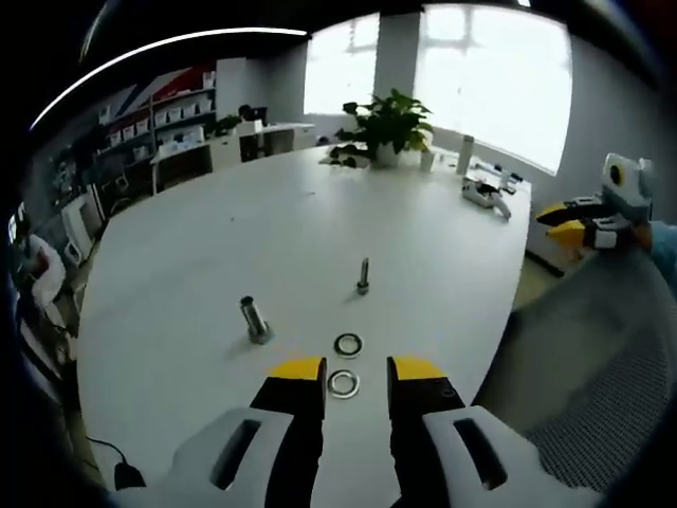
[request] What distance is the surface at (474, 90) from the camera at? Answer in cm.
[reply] About 158.6 centimeters.
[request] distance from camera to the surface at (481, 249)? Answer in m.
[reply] About 0.462 meters.
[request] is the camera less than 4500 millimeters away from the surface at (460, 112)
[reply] Yep.
